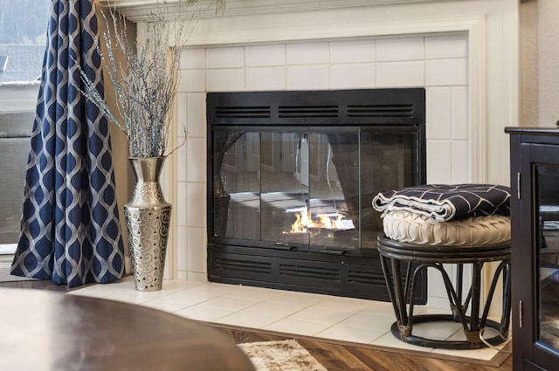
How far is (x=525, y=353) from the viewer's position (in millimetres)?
2160

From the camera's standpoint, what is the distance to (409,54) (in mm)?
3232

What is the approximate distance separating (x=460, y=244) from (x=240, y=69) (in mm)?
1570

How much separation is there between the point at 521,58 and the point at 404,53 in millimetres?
480

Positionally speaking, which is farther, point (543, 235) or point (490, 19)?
point (490, 19)

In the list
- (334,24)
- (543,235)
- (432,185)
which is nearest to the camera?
(543,235)

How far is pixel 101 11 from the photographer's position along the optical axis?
3.81 m

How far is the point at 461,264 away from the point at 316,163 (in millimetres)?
866

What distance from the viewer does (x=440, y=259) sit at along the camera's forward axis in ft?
8.19

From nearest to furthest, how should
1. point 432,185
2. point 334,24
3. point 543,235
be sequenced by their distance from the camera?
point 543,235, point 432,185, point 334,24

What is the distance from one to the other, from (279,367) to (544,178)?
1005 millimetres

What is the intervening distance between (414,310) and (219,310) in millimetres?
819

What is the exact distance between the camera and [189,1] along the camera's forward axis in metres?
3.58

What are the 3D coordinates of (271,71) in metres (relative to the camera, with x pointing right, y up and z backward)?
(-0.04, 0.53, -3.55)

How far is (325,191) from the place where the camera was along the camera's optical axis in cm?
345

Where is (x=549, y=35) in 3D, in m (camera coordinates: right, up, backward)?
(1.07, 0.59, -3.00)

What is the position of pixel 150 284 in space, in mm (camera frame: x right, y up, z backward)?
(-604, -463, -3559)

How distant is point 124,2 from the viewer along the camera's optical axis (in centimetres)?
374

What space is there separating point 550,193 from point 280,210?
1695 mm

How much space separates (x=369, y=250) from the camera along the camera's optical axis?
133 inches

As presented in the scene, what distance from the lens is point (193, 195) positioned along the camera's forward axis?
3.77 meters

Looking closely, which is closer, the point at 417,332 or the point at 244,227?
the point at 417,332

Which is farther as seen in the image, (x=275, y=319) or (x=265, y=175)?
(x=265, y=175)
